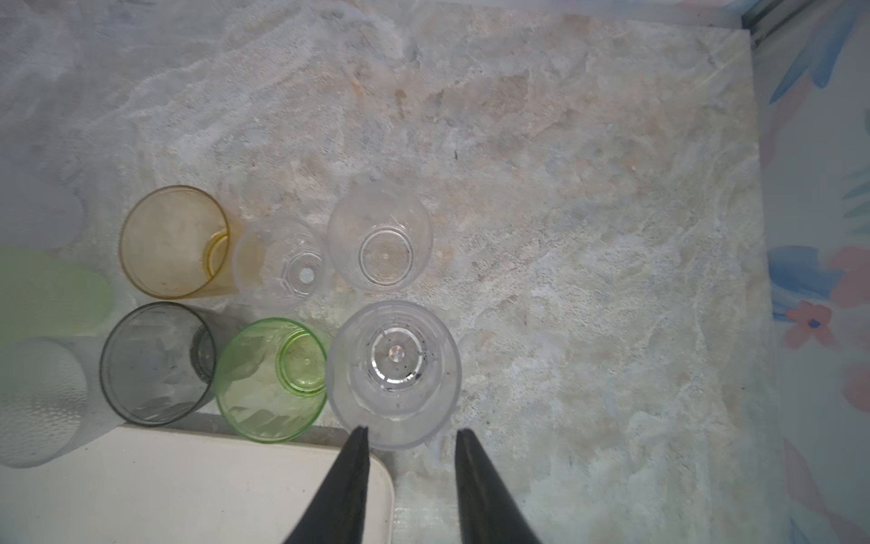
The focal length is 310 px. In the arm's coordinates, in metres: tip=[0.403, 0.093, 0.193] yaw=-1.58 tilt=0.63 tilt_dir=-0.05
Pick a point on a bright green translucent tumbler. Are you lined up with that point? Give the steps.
Bright green translucent tumbler: pixel (270, 375)
Where the gripper would land if lowered straight down: (403, 365)
Offset right in the picture: about -0.112 m
Offset up in the picture: about -0.004 m
Picture right, in the arm's axes = (cos(yaw), sin(yaw)) = (cos(-1.58), sin(-1.58)) = (-0.009, -1.000)
Picture up, in the arm's axes = (-sin(yaw), cos(yaw)) = (1.000, -0.009)
Move = offset right * picture right + offset up * picture up = -0.112 * (-0.009, -1.000) + (-0.004) * (1.000, -0.009) = (-0.003, 0.112) m
Target = tip + move = (0.403, 0.093) + (-0.003, 0.112) = (0.400, 0.205) m
Length of the move = sqrt((-0.003)^2 + 0.112^2) = 0.112 m
Lined up (within 0.02 m)? 0.112 >= 0.02, so no
